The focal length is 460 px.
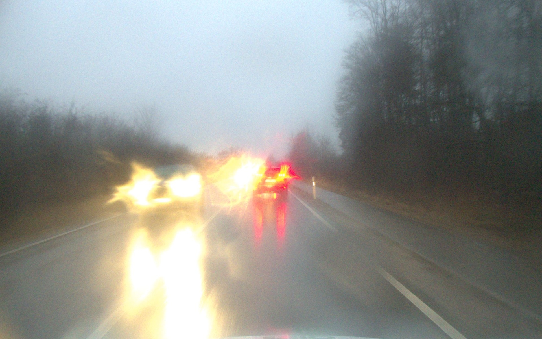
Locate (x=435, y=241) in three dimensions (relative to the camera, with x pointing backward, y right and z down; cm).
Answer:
(-1064, 375, 167)

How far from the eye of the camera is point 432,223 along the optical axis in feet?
47.5

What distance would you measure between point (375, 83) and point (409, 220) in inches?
662

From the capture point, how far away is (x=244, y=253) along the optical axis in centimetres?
816

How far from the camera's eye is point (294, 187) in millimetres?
21713

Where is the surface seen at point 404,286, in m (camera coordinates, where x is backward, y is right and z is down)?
(-6.15, 1.74, 1.54)

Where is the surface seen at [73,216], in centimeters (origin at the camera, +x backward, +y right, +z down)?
(-2137, -945, 223)

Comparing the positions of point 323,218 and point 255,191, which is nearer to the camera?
point 323,218

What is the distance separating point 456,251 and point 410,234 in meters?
2.55

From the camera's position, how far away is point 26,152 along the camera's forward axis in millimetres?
20070

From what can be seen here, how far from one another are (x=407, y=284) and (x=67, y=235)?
8.73 m

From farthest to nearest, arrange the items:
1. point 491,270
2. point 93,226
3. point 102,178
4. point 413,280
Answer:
point 102,178 > point 93,226 > point 491,270 > point 413,280

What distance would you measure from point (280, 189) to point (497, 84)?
10115 millimetres

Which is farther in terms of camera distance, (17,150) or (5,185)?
(17,150)

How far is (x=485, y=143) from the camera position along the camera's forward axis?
24547mm

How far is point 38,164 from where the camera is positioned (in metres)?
18.9

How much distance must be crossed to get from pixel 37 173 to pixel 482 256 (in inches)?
662

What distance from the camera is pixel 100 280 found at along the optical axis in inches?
254

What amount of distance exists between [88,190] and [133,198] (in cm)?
803

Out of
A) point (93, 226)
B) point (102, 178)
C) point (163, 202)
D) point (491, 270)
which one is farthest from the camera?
point (102, 178)

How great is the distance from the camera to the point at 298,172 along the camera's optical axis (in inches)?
855

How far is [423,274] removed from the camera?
23.8 ft

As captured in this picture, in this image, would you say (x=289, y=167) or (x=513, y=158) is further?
(x=513, y=158)
